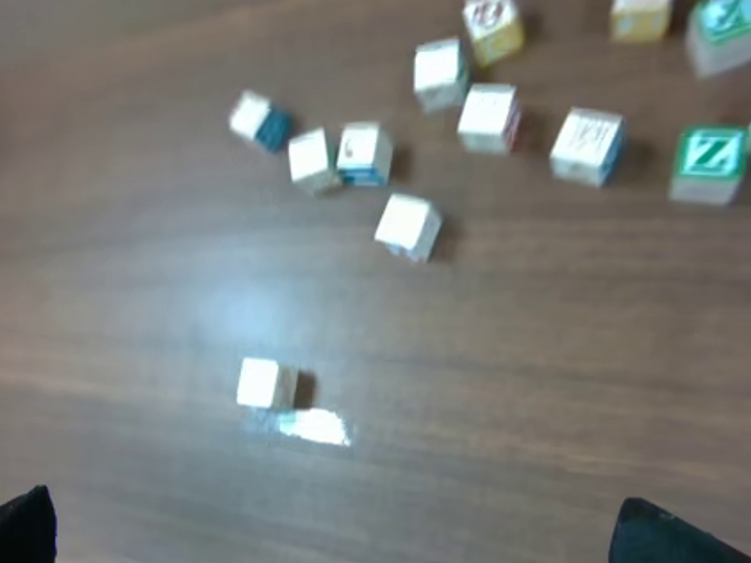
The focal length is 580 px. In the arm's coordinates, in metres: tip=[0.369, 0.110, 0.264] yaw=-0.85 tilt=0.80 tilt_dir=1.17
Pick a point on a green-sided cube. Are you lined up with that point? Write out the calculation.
Green-sided cube: pixel (709, 171)
Where the gripper would land if lowered vertically: (527, 490)
Offset right in the picture: about 0.111 m
Offset up in the picture: about 0.165 m
Picture right, in the arm's axes = (cos(yaw), sin(yaw)) = (cos(-0.85), sin(-0.85)) = (0.660, -0.751)
Picture up, in the arm's axes = (-sin(yaw), cos(yaw)) = (0.751, 0.660)
Move = offset right * picture right + offset up * picture up = 0.111 * (0.660, -0.751) + 0.165 * (0.751, 0.660) = (0.197, 0.026) m
New position = tip + move = (0.369, 0.110) + (0.197, 0.026) = (0.566, 0.136) m
Length of the move = sqrt(0.197^2 + 0.026^2) = 0.199 m
Lined up (within 0.02 m)? 0.199 >= 0.02, so no
